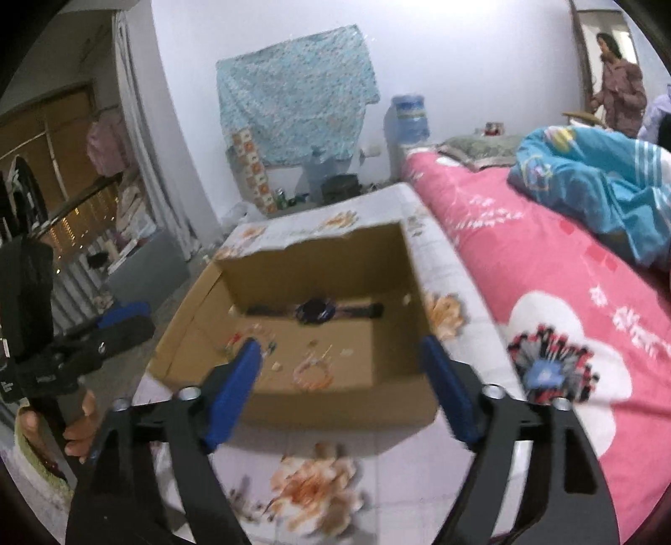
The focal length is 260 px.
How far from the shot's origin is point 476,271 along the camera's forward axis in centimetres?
35.9

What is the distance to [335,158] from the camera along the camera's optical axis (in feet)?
6.46

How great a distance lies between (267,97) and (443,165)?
176.7cm

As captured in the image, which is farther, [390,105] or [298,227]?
[390,105]

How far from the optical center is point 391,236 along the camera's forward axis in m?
0.33

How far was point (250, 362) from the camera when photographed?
9.3cm

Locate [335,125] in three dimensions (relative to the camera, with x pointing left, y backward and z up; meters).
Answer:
(0.069, -1.838, 1.219)

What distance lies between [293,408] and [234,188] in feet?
7.34

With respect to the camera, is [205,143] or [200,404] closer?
[200,404]

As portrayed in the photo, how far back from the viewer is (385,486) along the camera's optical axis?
0.18 metres

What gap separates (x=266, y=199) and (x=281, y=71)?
1127 mm

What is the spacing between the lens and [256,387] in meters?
0.30

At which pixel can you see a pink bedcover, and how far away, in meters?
[545,268], 0.295 meters

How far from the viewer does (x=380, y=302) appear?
14.70 inches

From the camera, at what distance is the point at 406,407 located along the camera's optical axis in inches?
6.99

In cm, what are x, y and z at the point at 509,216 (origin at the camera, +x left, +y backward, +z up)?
(-32.5, -42.2, 11.6)

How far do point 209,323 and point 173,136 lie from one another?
1.76 meters

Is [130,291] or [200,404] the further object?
[130,291]
